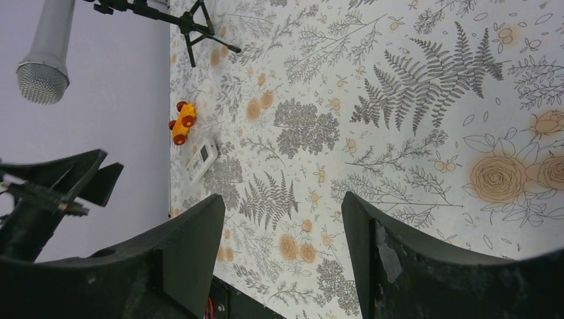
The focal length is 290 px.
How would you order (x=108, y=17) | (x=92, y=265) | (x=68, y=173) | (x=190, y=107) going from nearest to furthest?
(x=92, y=265), (x=68, y=173), (x=190, y=107), (x=108, y=17)

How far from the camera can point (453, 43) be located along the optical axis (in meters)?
0.271

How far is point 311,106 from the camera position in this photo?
404 mm

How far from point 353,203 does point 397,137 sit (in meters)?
0.214

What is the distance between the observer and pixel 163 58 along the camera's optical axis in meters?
0.858

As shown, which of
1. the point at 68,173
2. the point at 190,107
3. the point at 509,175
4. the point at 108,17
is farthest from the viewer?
the point at 108,17

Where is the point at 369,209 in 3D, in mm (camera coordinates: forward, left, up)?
(113, -33, -18)

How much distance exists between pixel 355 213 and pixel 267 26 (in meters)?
0.431

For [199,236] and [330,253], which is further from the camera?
[330,253]

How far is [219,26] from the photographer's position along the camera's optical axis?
22.94 inches

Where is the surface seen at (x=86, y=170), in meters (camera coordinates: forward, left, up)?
(0.396, 0.275, -0.011)

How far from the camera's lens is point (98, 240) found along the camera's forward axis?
2.488 feet

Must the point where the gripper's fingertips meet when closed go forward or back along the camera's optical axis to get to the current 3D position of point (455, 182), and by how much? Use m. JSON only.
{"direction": "forward", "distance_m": 0.123}

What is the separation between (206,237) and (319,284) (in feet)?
1.066

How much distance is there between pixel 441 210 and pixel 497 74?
0.132m

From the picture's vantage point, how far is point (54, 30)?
36.9 cm

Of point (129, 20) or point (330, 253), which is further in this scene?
point (129, 20)

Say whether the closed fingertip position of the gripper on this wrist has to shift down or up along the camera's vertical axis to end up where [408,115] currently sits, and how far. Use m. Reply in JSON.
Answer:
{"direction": "up", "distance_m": 0.069}

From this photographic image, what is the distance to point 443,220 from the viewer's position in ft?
0.918

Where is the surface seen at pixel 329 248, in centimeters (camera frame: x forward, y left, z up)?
(38.4, -6.0, -11.4)

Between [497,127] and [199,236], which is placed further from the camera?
[497,127]

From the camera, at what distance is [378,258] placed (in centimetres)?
9.3

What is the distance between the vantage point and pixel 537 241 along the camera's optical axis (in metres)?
0.229

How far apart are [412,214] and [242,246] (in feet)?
1.082

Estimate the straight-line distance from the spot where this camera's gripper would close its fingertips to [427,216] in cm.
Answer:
20.7

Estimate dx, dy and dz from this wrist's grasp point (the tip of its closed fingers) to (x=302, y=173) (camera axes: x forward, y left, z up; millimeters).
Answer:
(269, -26, 2)

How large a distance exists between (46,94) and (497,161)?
0.479 m
